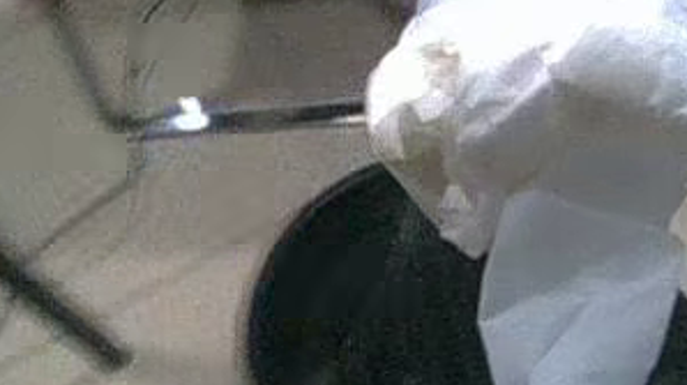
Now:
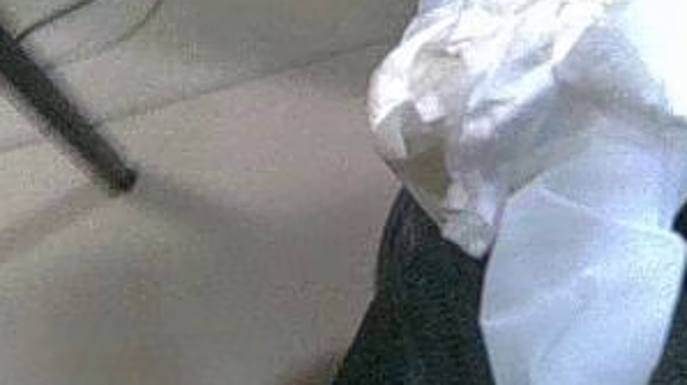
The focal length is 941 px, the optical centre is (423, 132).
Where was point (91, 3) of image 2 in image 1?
[86, 229]
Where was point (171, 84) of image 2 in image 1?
[151, 276]
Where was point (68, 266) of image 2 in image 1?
out of view
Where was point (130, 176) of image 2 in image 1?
[122, 357]
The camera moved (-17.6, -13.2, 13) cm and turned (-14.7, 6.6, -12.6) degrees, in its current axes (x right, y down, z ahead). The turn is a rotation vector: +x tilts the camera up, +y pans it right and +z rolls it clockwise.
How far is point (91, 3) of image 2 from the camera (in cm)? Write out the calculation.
In image 1: (86, 229)
Lens distortion: small
Corrected for the turn = (86, 229) rotated by (14.7, -6.6, 12.6) degrees = (-36, -108)
Disparity in x = -36 - 91 = -127 px
Pixels from centre = -36 - 423 = -459 px
Depth = (focal length * move right - pixels from centre * move ahead) / disparity = (941 * (-17.6) - (-459) * 13) / (-127) = (-16561.6 - (-5967)) / (-127) = -10594.6 / (-127) = 83.4 cm
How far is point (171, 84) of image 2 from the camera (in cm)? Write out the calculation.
In image 1: (151, 276)
Lens distortion: small
Corrected for the turn = (151, 276) rotated by (14.7, -6.6, 12.6) degrees = (29, -42)
Disparity in x = 29 - 171 = -142 px
Pixels from centre = 29 - 423 = -394 px
Depth = (focal length * move right - pixels from centre * move ahead) / disparity = (941 * (-17.6) - (-394) * 13) / (-142) = (-16561.6 - (-5122)) / (-142) = -11439.6 / (-142) = 80.6 cm
